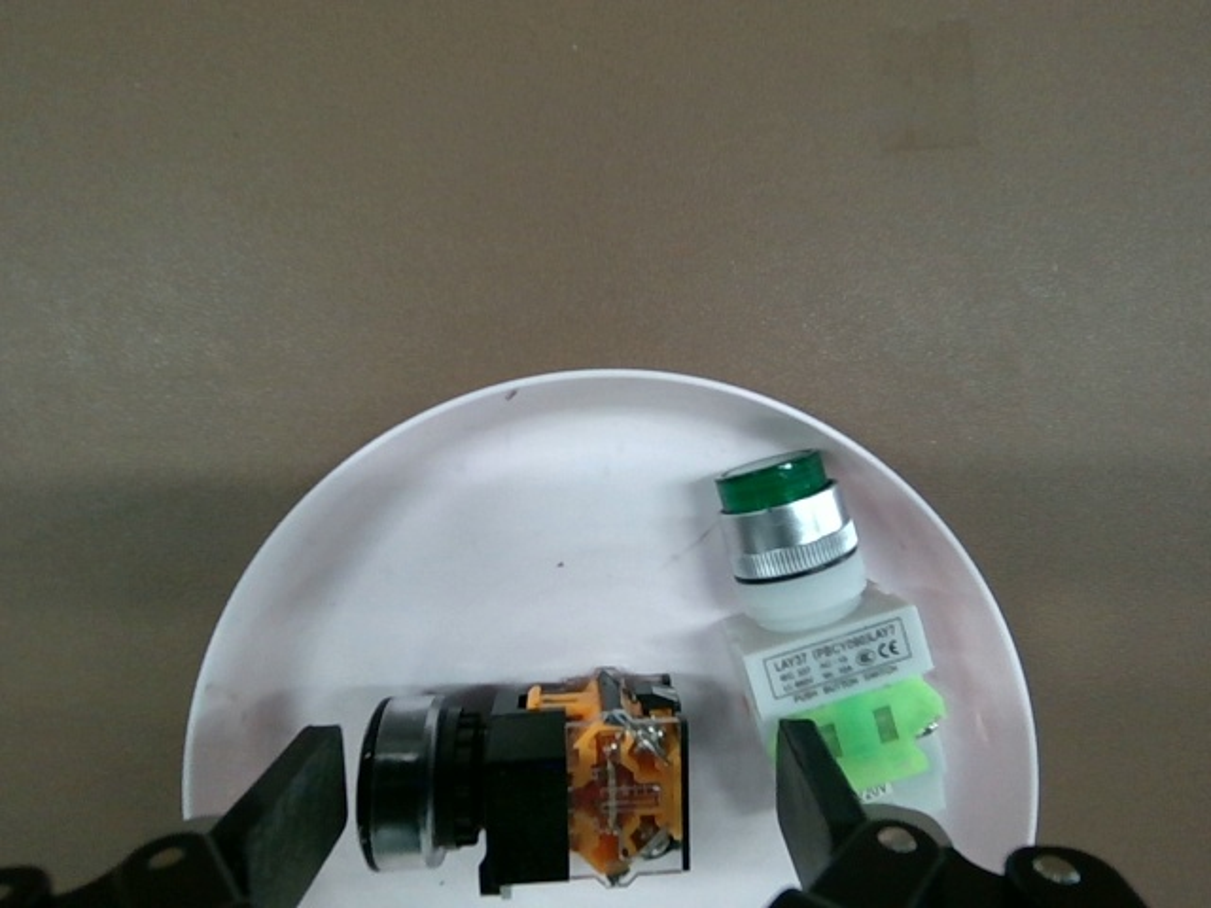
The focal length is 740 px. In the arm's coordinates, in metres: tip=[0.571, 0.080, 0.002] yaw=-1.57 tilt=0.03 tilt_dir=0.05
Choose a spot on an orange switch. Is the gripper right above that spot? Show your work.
Orange switch: pixel (519, 776)
Going straight down, the gripper lands at: (565, 740)
Gap right in the picture ≈ -0.008 m
Gap up in the picture ≈ 0.000 m
Picture right, in the arm's axes = (cos(yaw), sin(yaw)) = (cos(-1.57), sin(-1.57)) = (0.001, -1.000)
Picture up, in the arm's axes = (-sin(yaw), cos(yaw)) = (1.000, 0.001)
Move = gap right × picture right + gap up × picture up = -0.008 × (0.001, -1.000) + 0.000 × (1.000, 0.001) = (0.000, 0.008) m
Target = tip + move = (0.571, 0.080) + (0.000, 0.008) = (0.571, 0.088) m
Distance to move = √(0.000² + 0.008²) = 0.008 m
Lined up (within 0.02 m)? 0.008 < 0.02, so yes
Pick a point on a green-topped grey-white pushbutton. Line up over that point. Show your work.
Green-topped grey-white pushbutton: pixel (814, 608)
Going straight down, the gripper lands at: (565, 740)
Gap right in the picture ≈ 0.052 m
Gap up in the picture ≈ 0.033 m
Picture right, in the arm's axes = (cos(yaw), sin(yaw)) = (cos(-1.57), sin(-1.57)) = (0.001, -1.000)
Picture up, in the arm's axes = (-sin(yaw), cos(yaw)) = (1.000, 0.001)
Move = gap right × picture right + gap up × picture up = 0.052 × (0.001, -1.000) + 0.033 × (1.000, 0.001) = (0.033, -0.052) m
Target = tip + move = (0.571, 0.080) + (0.033, -0.052) = (0.604, 0.028) m
Distance to move = √(0.033² + (-0.052)²) = 0.062 m
Already lined up (within 0.02 m)? 0.062 ≥ 0.02, so no
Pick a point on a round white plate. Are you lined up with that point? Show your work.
Round white plate: pixel (570, 492)
Going straight down, the gripper lands at: (565, 740)
Gap right in the picture ≈ 0.002 m
Gap up in the picture ≈ 0.055 m
Picture right, in the arm's axes = (cos(yaw), sin(yaw)) = (cos(-1.57), sin(-1.57)) = (0.001, -1.000)
Picture up, in the arm's axes = (-sin(yaw), cos(yaw)) = (1.000, 0.001)
Move = gap right × picture right + gap up × picture up = 0.002 × (0.001, -1.000) + 0.055 × (1.000, 0.001) = (0.055, -0.002) m
Target = tip + move = (0.571, 0.080) + (0.055, -0.002) = (0.626, 0.078) m
Distance to move = √(0.055² + (-0.002)²) = 0.055 m
Lined up (within 0.02 m)? 0.055 ≥ 0.02, so no
